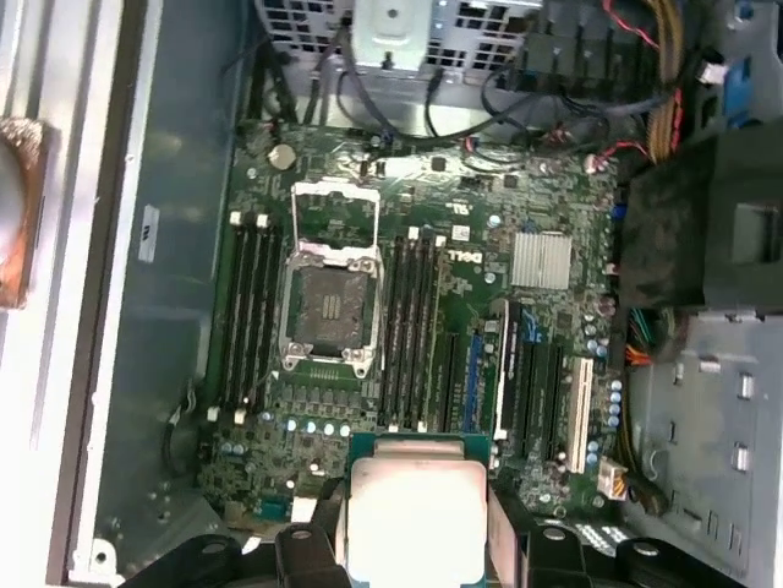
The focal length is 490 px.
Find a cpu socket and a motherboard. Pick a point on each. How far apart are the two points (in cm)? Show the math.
Cpu socket: pixel (330, 312), depth ≈ 37.6 cm
Motherboard: pixel (406, 288), depth ≈ 37.5 cm
Gap across the image ≈ 6.2 cm
Depth gap = 37.6 − 37.5 = 0.1 cm
Distance = √(gap across the image² + depth gap²) = √(6.2² + 0.1²) = 6.2 cm
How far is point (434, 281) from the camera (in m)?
0.376
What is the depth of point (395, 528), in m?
0.149
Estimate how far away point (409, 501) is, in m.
0.149
